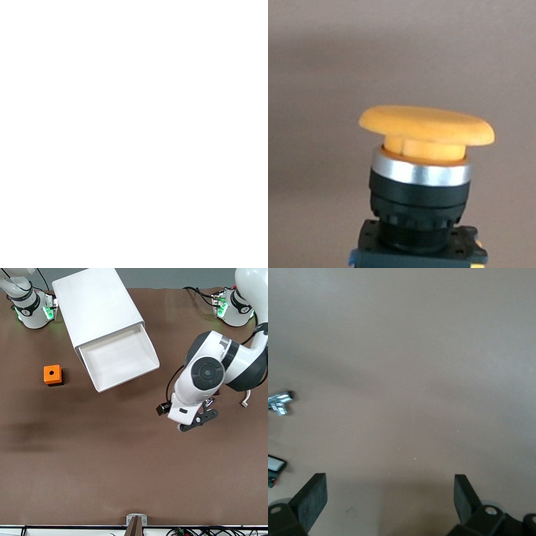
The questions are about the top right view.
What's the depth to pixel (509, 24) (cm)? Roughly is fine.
Depth: 35cm.
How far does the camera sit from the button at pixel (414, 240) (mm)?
Roughly 130mm from the viewpoint.
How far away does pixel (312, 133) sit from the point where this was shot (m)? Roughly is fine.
Pixel (312, 133) sits about 0.37m away.
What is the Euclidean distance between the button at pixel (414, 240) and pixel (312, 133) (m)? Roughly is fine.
They're about 0.25m apart.
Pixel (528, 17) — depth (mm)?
About 350mm.
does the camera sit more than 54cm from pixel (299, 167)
no
